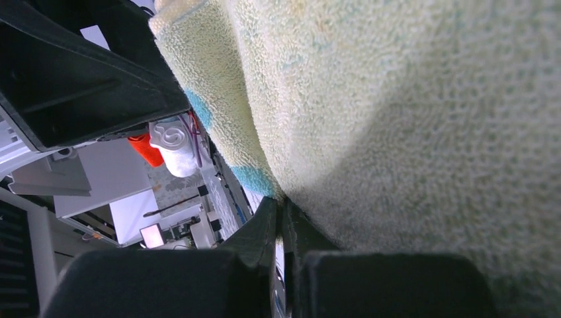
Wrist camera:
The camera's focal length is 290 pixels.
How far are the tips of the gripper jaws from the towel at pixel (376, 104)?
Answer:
It's 96 millimetres.
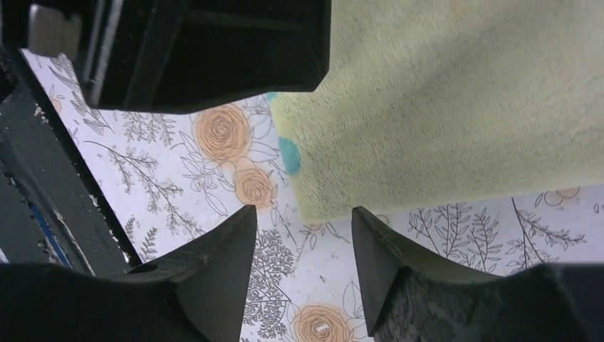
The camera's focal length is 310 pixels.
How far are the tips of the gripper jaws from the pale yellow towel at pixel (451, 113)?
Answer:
It's 85 millimetres.
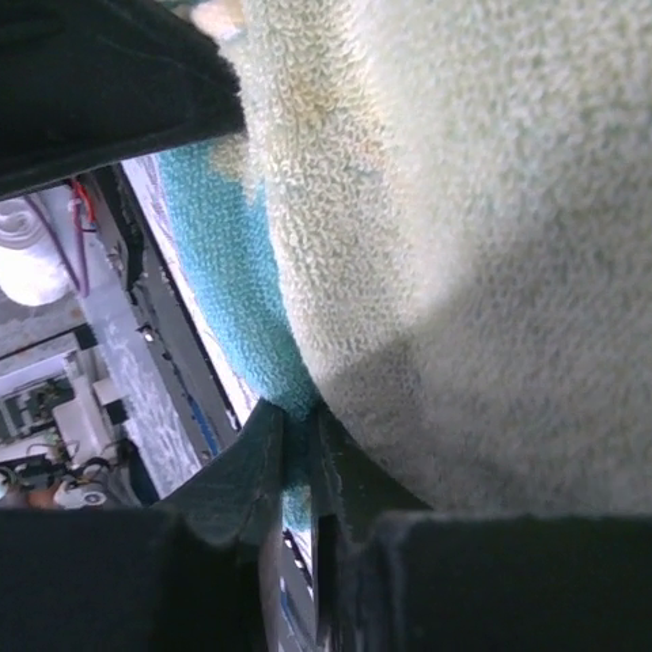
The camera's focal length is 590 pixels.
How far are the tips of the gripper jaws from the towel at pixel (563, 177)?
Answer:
It's 99 millimetres.
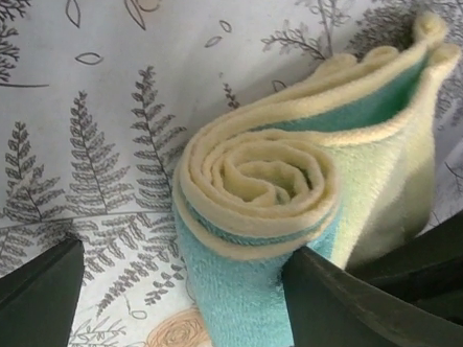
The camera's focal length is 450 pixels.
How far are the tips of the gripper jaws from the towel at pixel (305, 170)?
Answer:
It's 48 millimetres.
